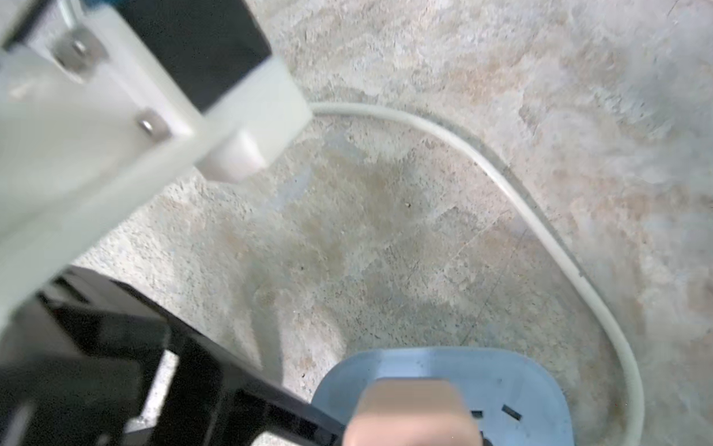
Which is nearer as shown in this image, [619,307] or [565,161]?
[619,307]

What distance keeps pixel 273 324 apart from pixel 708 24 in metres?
0.27

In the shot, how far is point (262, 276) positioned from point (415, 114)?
105mm

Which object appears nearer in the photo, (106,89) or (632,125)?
(106,89)

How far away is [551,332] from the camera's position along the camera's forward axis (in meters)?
0.16

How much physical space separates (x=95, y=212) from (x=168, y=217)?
11.6cm

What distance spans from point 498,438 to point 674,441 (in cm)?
8.4

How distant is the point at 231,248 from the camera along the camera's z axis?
187 mm

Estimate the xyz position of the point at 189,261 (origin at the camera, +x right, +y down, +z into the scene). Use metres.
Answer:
(-0.074, 0.017, 0.188)

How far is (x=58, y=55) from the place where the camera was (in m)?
0.09

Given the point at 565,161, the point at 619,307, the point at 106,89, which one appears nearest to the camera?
the point at 106,89

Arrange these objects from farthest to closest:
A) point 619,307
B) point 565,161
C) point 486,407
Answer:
point 565,161, point 619,307, point 486,407

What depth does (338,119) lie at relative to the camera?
19.9cm

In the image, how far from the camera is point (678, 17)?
19.5cm

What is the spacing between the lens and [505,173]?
7.16 inches

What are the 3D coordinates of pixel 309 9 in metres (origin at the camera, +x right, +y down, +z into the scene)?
(-0.024, -0.111, 0.228)

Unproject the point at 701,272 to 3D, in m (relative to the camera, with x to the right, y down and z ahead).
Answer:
(0.156, 0.021, 0.157)

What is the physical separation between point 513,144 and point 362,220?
8.3cm

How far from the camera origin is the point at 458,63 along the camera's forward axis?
0.21 metres

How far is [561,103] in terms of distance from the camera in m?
0.19

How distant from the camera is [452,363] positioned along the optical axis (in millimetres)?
136

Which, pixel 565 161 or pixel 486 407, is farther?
pixel 565 161

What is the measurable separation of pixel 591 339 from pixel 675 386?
38 millimetres
